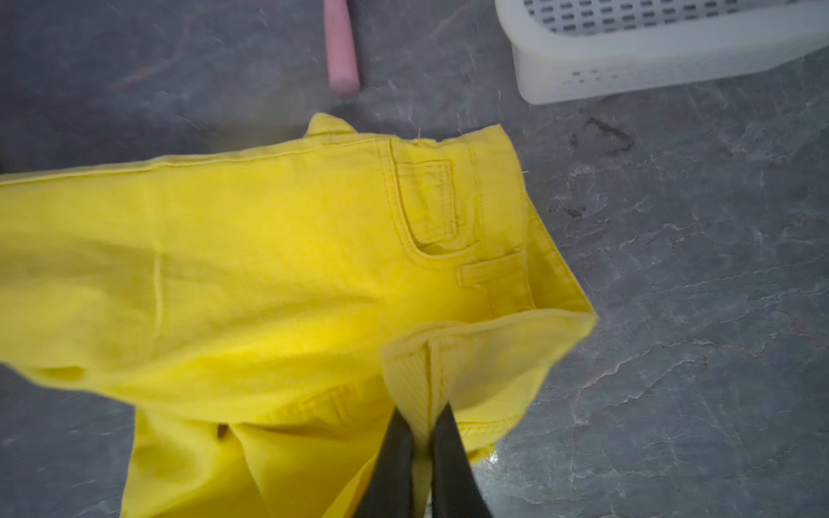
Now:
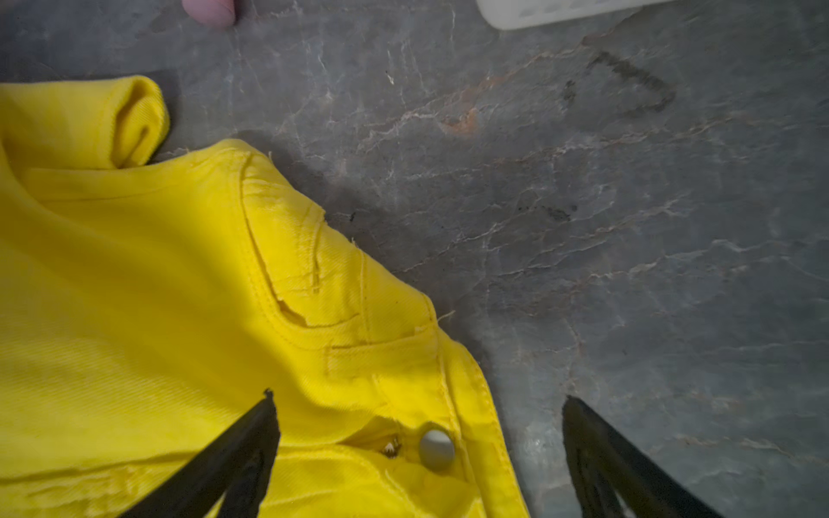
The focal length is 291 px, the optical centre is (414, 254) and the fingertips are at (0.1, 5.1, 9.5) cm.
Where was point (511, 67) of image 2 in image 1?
[537, 125]
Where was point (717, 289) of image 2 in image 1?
[669, 252]
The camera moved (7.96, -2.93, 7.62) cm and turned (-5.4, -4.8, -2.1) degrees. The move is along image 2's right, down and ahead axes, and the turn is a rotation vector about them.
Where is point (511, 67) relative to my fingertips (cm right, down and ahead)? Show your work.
Match in image 1: (537, 125)
Lens distortion: small
Without the rotation = (537, 125) rotated by (5.4, 4.8, 2.1) degrees = (580, 90)
Parallax in x = 580 - 511 = 69 px
Pixels from centre = 580 - 414 = 166 px
Depth = (focal length · move right - pixels from centre · move ahead) / parallax = (291 · 7.96 - 166 · 7.62) / 69 = (2316.36 - 1264.92) / 69 = 1051.44 / 69 = 15.2 cm
Right of the camera ≈ 5.0 cm
Down from the camera ≈ -9.2 cm
From the fingertips = (right, down, depth) - fingertips = (5.0, -9.2, 15.2) - (0.1, 5.1, 9.5) = (4.9, -14.3, 5.7) cm
Would the fingertips close on that exact spot? no
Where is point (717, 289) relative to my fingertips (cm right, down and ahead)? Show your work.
Match in image 1: (669, 252)
Lens distortion: small
Without the rotation = (669, 252) rotated by (5.4, 4.8, 2.1) degrees = (717, 234)
Parallax in y = 234 - 289 = -55 px
Pixels from centre = 234 - 254 = -20 px
Depth = (focal length · move down - pixels from centre · move ahead) / parallax = (291 · (-2.93) - (-20) · 7.62) / (-55) = (-852.63 - (-152.4)) / (-55) = -700.23 / (-55) = 12.7 cm
Right of the camera = (x - centre x) · depth / focal length = (717 - 414) · 12.7 / 291 = 13.2 cm
Down from the camera = (y - centre y) · depth / focal length = (289 - 254) · 12.7 / 291 = 1.5 cm
From the fingertips = (right, down, depth) - fingertips = (13.2, 1.5, 12.7) - (0.1, 5.1, 9.5) = (13.1, -3.6, 3.2) cm
Would the fingertips close on that exact spot? no
